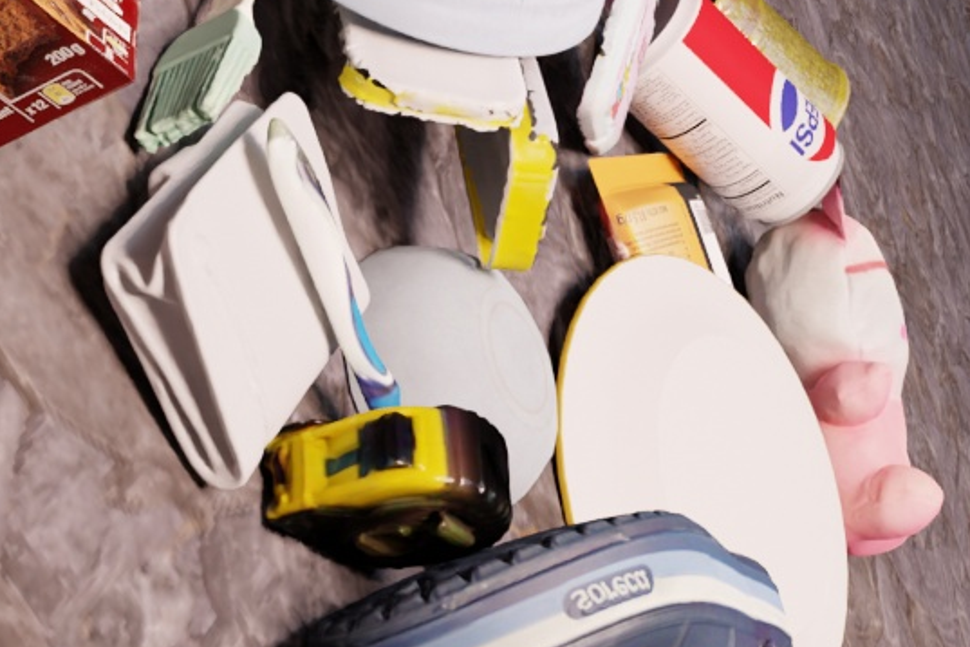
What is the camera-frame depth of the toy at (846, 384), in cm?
95.9
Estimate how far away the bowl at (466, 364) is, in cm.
59.3
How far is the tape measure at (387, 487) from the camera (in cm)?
50.3
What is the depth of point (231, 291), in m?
0.475
